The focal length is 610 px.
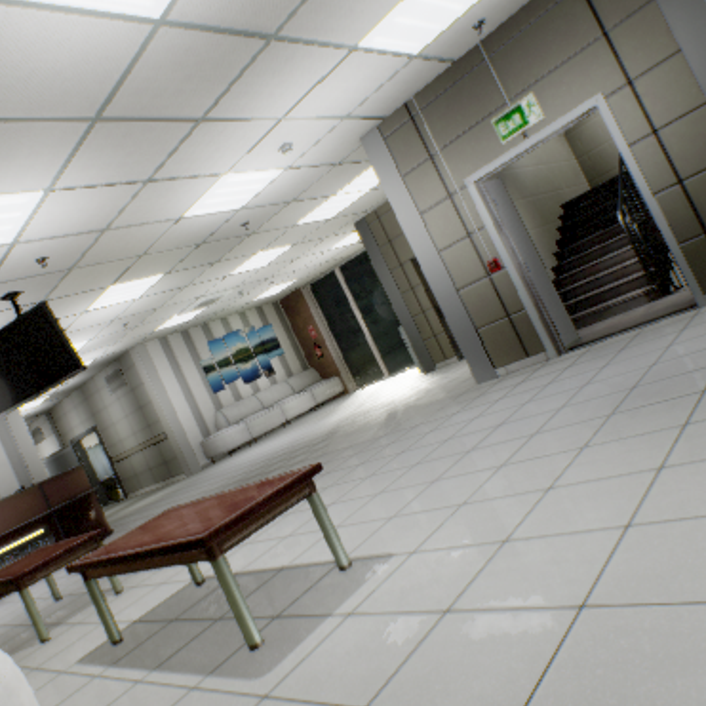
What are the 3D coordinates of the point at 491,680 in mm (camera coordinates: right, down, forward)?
(369, 889, 1707)

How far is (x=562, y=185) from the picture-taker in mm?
11039

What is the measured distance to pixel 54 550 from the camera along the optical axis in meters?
4.84

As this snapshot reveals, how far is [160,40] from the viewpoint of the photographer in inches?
148

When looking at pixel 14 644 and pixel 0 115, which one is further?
pixel 14 644

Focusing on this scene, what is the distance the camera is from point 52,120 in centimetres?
403

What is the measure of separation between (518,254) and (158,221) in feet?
13.4

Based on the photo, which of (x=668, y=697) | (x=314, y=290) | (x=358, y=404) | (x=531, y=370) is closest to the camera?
(x=668, y=697)

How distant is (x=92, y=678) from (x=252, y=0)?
4.11 m

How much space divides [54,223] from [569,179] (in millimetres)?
9132

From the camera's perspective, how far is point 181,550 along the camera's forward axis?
2621mm

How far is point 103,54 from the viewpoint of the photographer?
11.9ft

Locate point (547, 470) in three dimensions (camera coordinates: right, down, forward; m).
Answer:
(0.98, 0.60, 3.22)

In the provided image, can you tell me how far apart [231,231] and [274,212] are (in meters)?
0.69

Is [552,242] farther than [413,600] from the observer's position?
Yes

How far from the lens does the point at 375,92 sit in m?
6.27

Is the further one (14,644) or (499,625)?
(14,644)

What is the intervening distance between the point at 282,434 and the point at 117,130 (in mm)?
9564

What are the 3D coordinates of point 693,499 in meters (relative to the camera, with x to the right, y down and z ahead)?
(1.17, 0.51, 2.24)

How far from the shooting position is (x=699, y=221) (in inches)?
223

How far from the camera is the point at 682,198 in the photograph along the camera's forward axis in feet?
18.7

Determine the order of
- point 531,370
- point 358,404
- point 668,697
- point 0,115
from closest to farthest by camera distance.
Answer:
1. point 668,697
2. point 0,115
3. point 531,370
4. point 358,404

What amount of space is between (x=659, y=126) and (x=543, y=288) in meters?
1.99
